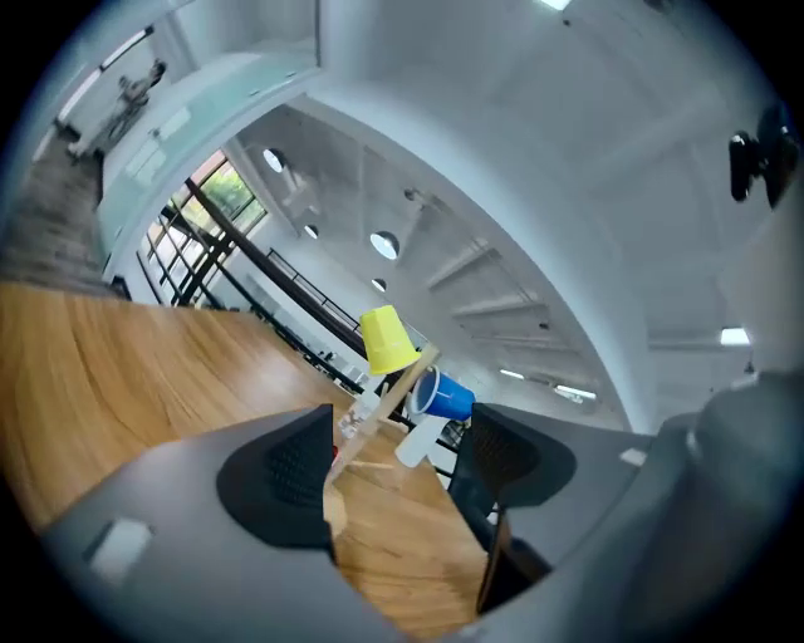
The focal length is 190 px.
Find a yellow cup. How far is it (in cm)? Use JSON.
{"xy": [390, 349], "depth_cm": 21.8}
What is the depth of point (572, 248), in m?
1.302
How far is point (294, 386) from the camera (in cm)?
52.9
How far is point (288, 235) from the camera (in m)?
6.059
